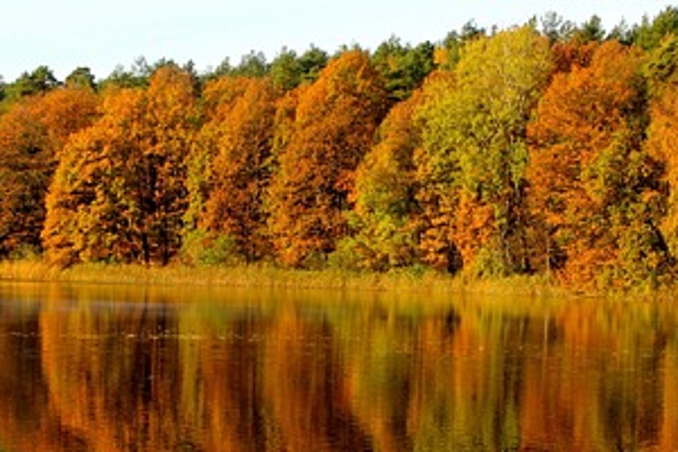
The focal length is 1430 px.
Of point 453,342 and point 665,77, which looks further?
point 665,77

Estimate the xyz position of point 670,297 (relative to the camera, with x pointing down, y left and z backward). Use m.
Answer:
(3.28, -15.23, -66.11)

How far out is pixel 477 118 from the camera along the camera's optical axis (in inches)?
2944

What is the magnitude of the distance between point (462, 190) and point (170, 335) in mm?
35731

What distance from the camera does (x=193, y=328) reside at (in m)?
43.4

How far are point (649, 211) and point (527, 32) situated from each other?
1414cm

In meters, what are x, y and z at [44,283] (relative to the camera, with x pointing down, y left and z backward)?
(3.17, 16.22, -78.71)

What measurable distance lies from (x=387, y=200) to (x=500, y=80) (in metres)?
8.63

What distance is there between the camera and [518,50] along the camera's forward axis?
7545 cm

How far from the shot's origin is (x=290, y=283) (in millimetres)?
79667

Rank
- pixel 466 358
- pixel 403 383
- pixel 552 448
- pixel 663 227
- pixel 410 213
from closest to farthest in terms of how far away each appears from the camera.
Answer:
pixel 552 448
pixel 403 383
pixel 466 358
pixel 663 227
pixel 410 213

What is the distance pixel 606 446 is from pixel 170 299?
4308cm

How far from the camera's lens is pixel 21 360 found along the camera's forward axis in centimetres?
3185

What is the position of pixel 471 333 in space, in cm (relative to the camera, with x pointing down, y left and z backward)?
(326, -401, -4350)

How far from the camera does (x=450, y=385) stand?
2876cm

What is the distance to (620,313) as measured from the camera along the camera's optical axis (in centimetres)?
5580

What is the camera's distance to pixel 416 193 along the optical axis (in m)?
75.8

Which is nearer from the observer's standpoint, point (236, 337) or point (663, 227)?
point (236, 337)

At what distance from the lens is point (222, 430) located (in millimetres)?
22090

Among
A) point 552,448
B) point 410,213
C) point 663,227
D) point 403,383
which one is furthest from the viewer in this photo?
point 410,213

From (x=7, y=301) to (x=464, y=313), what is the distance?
18.1 metres

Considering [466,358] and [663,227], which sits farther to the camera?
[663,227]

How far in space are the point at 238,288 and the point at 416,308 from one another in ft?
69.6
